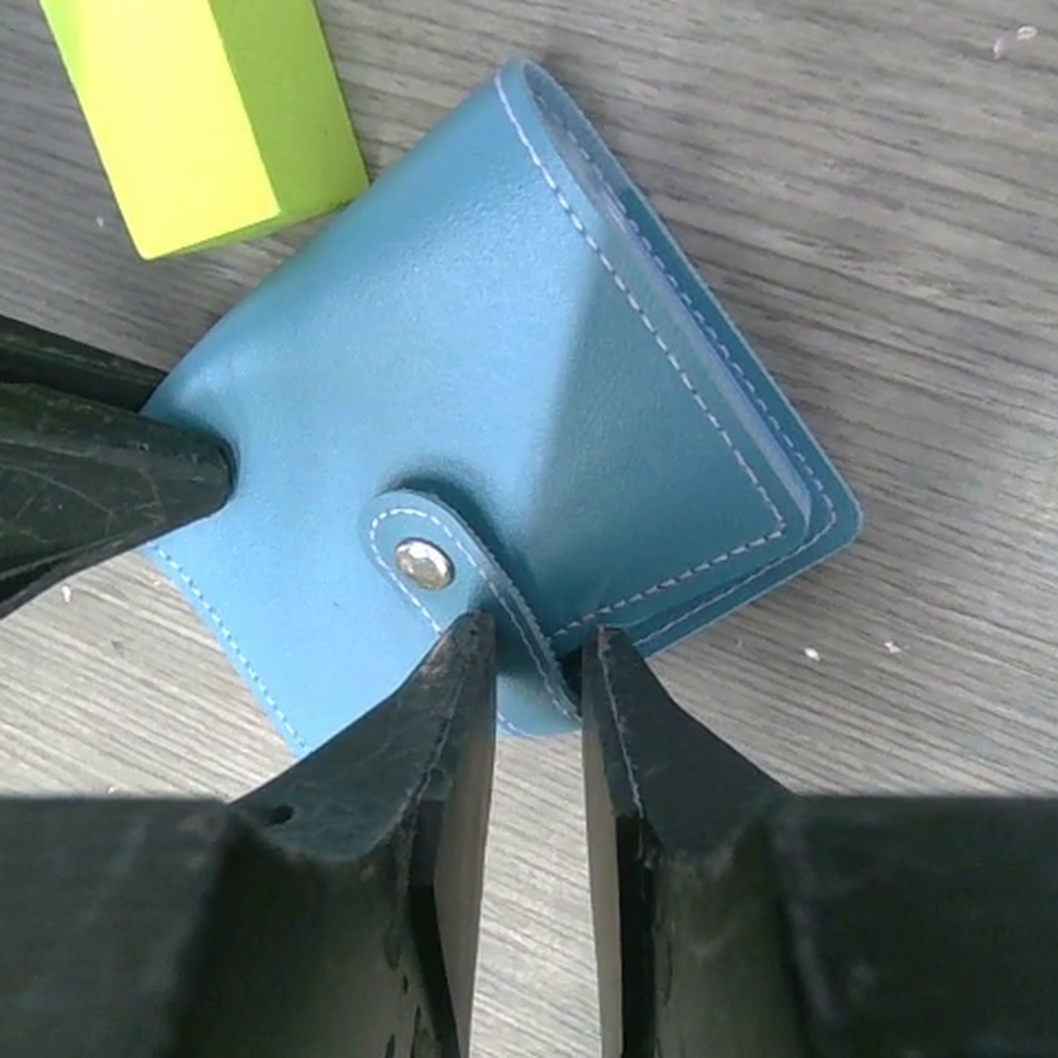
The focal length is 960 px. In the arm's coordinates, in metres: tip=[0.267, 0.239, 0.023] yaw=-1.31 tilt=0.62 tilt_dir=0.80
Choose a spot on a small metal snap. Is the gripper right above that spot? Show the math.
Small metal snap: at (424, 563)
Spot straight below the gripper: (536, 639)
Gap right in the picture ≈ -0.014 m
Gap up in the picture ≈ 0.014 m
Picture right, in the arm's axes = (cos(yaw), sin(yaw)) = (cos(-1.31), sin(-1.31)) = (0.258, -0.966)
Picture up, in the arm's axes = (-sin(yaw), cos(yaw)) = (0.966, 0.258)
Move = gap right × picture right + gap up × picture up = -0.014 × (0.258, -0.966) + 0.014 × (0.966, 0.258) = (0.010, 0.017) m
Target = tip + move = (0.267, 0.239) + (0.010, 0.017) = (0.277, 0.256) m
Length of the move = √(0.010² + 0.017²) = 0.01972 m
Lined up (within 0.02 m)? 0.01972 < 0.02, so yes
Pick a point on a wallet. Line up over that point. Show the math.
Wallet: at (483, 391)
Spot straight below the gripper: (536, 639)
Gap right in the picture ≈ -0.004 m
Gap up in the picture ≈ 0.040 m
Picture right, in the arm's axes = (cos(yaw), sin(yaw)) = (cos(-1.31), sin(-1.31)) = (0.258, -0.966)
Picture up, in the arm's axes = (-sin(yaw), cos(yaw)) = (0.966, 0.258)
Move = gap right × picture right + gap up × picture up = -0.004 × (0.258, -0.966) + 0.040 × (0.966, 0.258) = (0.038, 0.014) m
Target = tip + move = (0.267, 0.239) + (0.038, 0.014) = (0.305, 0.253) m
Length of the move = √(0.038² + 0.014²) = 0.040 m
Lined up before the move (within 0.02 m)? 0.040 ≥ 0.02, so no
